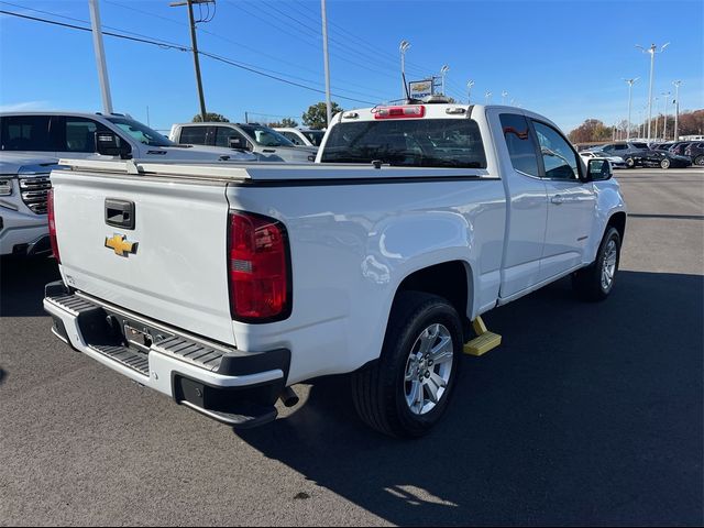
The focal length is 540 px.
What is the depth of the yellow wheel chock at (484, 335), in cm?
386.9
